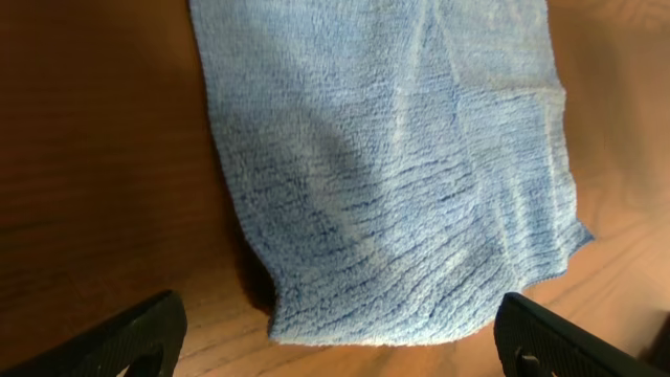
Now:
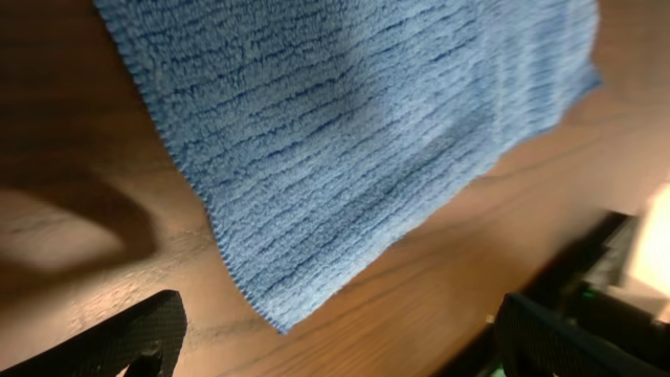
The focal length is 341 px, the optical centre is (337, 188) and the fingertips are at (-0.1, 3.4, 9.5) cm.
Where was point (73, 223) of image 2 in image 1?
out of view
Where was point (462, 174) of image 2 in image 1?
[487, 301]
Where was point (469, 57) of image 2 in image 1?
[469, 200]
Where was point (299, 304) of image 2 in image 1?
out of view
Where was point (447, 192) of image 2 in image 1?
[475, 319]
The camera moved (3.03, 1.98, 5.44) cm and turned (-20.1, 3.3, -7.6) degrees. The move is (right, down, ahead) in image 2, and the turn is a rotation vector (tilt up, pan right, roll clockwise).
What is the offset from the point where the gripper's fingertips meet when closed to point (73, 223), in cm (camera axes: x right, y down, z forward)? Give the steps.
Match in image 1: out of view, so can't triangulate
Estimated depth ≈ 9.2 cm
Right of the camera = (x - centre x) × depth / focal length = (73 - 337) × 9.2 / 341 = -7.1 cm
Down from the camera = (y - centre y) × depth / focal length = (223 - 188) × 9.2 / 341 = 0.9 cm
From the fingertips = (right, down, depth) - fingertips = (-7.1, 0.9, 9.2) - (-0.1, 3.4, 9.5) = (-7.0, -2.5, -0.3) cm
Between the fingers? no
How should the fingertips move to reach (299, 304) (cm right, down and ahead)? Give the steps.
Match in image 1: out of view, so can't triangulate
Estimated depth ≈ 15.0 cm
Right of the camera = (x - centre x) × depth / focal length = (299 - 337) × 15.0 / 341 = -1.7 cm
Down from the camera = (y - centre y) × depth / focal length = (304 - 188) × 15.0 / 341 = 5.1 cm
From the fingertips = (right, down, depth) - fingertips = (-1.7, 5.1, 15.0) - (-0.1, 3.4, 9.5) = (-1.6, 1.7, 5.5) cm
Between the fingers? no
